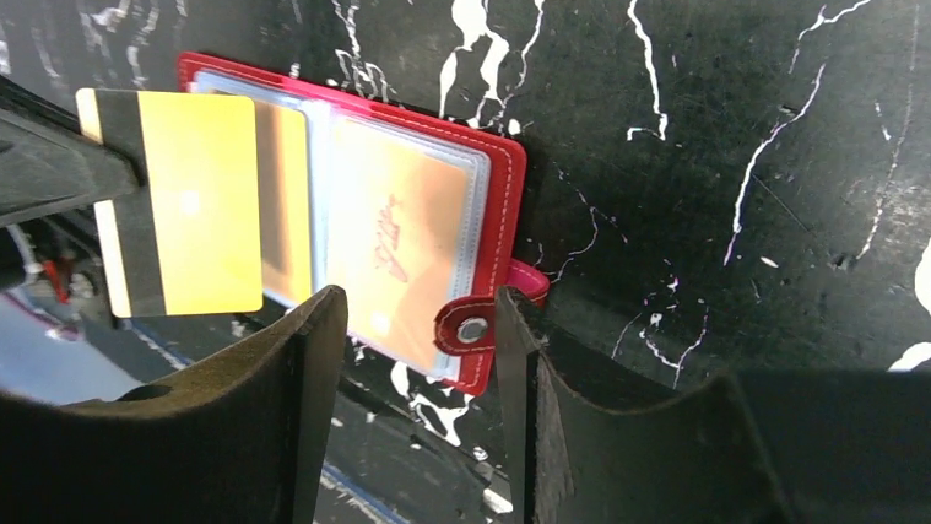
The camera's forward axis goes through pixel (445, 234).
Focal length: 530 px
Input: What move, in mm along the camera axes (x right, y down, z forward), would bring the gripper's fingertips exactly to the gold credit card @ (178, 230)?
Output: [-87, -19, 39]
